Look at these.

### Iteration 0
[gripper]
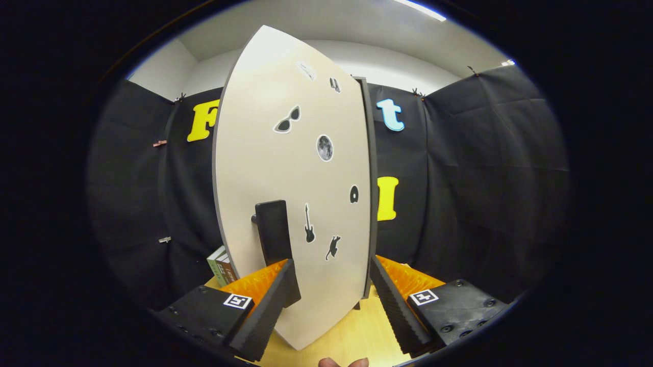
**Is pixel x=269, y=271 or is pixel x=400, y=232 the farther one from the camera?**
pixel x=400, y=232

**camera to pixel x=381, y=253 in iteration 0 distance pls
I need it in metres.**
1.144


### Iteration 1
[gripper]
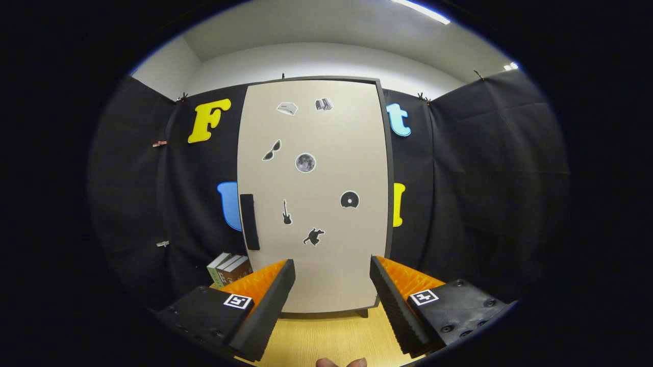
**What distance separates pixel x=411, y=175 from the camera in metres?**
1.072

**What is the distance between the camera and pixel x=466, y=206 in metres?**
0.824

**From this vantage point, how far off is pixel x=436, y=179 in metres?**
1.083

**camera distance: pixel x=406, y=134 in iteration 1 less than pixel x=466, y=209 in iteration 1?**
No

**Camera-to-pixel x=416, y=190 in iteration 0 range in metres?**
1.129

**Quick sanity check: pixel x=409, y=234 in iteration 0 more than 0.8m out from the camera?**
Yes

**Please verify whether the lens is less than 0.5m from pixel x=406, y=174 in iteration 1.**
No

